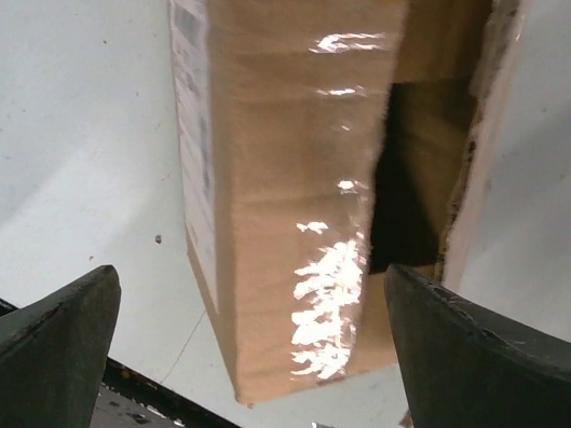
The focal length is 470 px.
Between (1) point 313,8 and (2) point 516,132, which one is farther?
(2) point 516,132

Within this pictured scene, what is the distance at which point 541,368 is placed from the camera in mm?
72

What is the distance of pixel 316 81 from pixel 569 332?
1.498 ft

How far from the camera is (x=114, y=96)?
0.761 ft

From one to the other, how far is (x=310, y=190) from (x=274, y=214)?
0.014 meters

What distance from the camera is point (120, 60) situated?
0.225 meters

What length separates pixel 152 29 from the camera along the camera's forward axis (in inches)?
8.82

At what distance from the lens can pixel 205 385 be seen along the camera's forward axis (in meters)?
0.345

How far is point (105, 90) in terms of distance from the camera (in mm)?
229

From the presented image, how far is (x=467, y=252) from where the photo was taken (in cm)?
37.1

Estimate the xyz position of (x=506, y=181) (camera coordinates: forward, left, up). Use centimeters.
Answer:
(34.9, -16.1, 2.4)

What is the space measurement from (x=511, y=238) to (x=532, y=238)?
0.076ft

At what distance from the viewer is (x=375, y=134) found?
15.0 centimetres

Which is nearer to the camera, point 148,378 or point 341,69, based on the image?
point 341,69

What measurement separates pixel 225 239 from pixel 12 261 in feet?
0.545

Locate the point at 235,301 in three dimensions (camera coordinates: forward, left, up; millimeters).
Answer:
(164, 18, -31)

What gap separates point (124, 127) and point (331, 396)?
28.4 centimetres

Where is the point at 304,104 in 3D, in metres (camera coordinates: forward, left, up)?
(0.138, -0.005, 0.032)

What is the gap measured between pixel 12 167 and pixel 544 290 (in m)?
0.430

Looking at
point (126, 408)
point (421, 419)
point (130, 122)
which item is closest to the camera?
point (421, 419)

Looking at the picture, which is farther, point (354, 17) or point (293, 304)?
point (293, 304)

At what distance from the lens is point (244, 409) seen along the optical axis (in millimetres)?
375

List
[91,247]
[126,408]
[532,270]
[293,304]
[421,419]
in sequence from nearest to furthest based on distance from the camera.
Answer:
[421,419]
[293,304]
[91,247]
[126,408]
[532,270]
